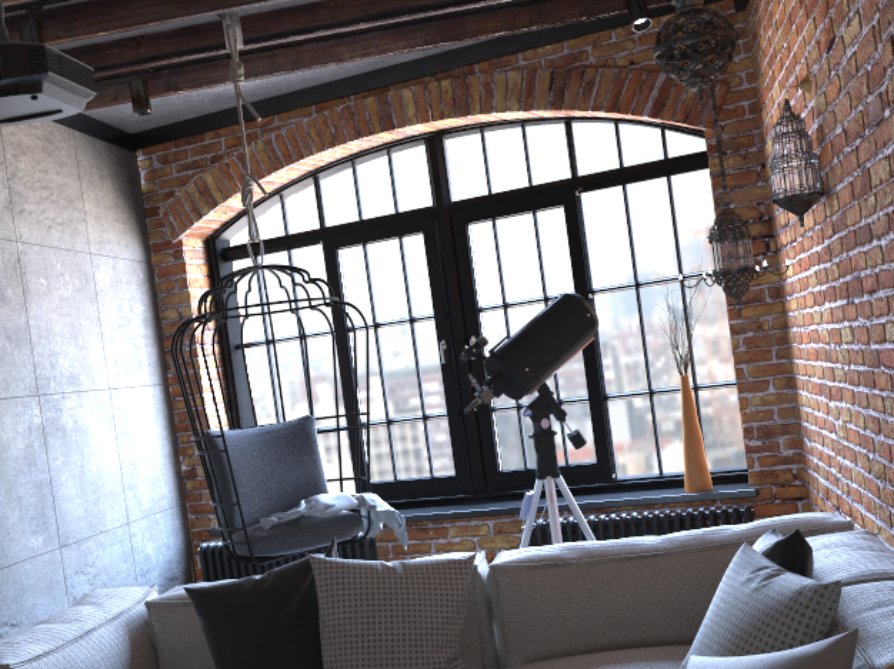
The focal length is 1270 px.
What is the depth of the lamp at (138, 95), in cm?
563.1
